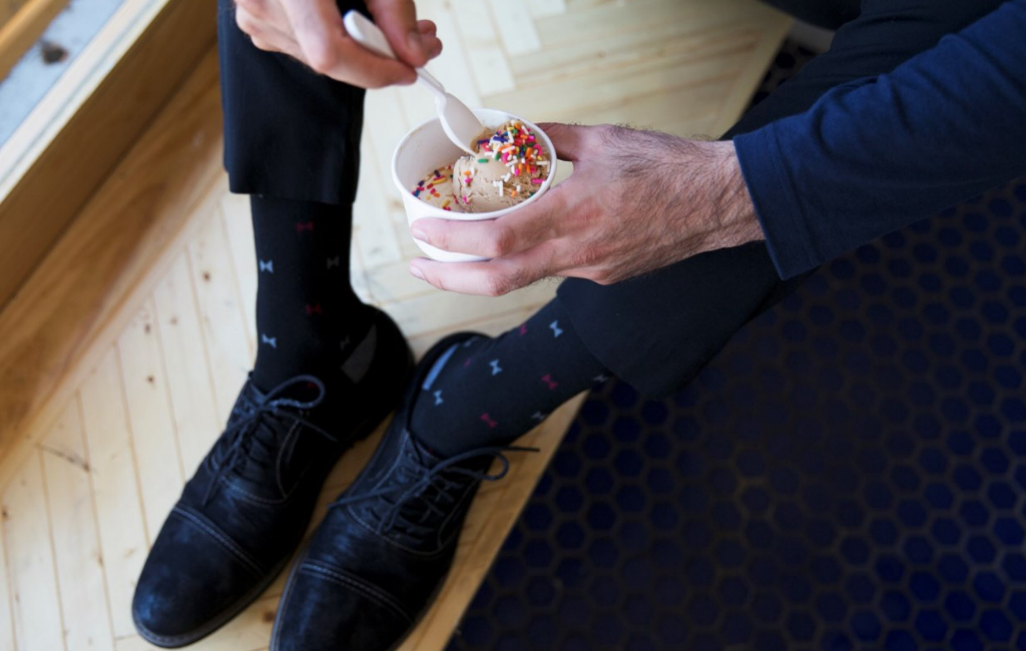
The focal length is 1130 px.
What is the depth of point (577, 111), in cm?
108.4
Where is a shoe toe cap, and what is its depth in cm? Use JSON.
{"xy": [189, 581], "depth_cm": 83.9}
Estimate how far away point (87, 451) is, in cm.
94.2
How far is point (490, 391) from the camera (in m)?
0.821
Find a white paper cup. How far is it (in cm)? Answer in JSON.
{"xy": [443, 154], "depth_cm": 70.5}
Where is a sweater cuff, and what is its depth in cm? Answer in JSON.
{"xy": [775, 202], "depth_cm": 65.1}
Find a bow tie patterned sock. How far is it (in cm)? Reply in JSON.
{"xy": [305, 293], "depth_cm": 81.8}
